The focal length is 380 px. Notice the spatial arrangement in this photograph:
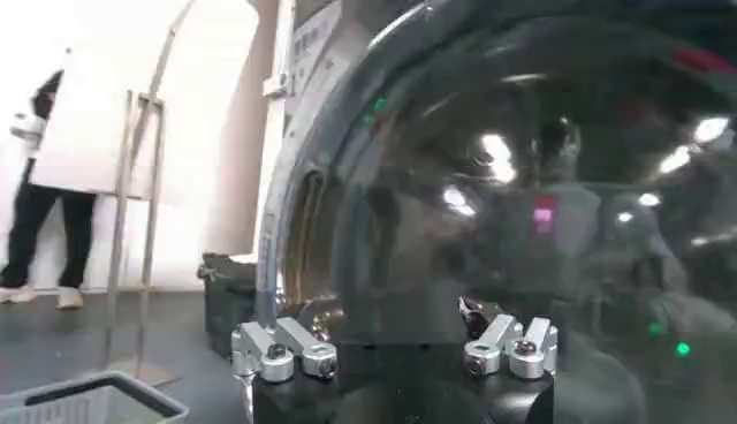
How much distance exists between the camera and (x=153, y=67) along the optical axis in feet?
4.503

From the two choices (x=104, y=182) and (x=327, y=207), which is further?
(x=104, y=182)

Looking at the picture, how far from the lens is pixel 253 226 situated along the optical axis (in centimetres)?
285.7

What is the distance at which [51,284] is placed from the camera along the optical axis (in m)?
2.686

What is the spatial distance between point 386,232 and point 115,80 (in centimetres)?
133.9

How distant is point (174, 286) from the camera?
3200 millimetres

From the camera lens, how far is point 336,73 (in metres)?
0.383

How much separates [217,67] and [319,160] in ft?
4.580

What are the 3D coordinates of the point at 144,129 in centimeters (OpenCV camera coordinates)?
(-84.8, -33.3, 140.4)

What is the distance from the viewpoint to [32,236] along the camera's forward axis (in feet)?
8.330

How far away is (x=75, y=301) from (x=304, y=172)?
2851 millimetres

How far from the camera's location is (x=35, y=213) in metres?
2.539

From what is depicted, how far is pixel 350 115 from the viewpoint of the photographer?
1.298 feet

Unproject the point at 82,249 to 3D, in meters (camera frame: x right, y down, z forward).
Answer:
(-2.093, 0.216, 2.717)

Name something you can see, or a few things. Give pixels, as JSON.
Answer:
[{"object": "dark glass", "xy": [518, 173]}]

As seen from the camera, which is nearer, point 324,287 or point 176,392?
point 324,287

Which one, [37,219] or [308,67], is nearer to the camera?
[308,67]

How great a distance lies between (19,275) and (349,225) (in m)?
3.118
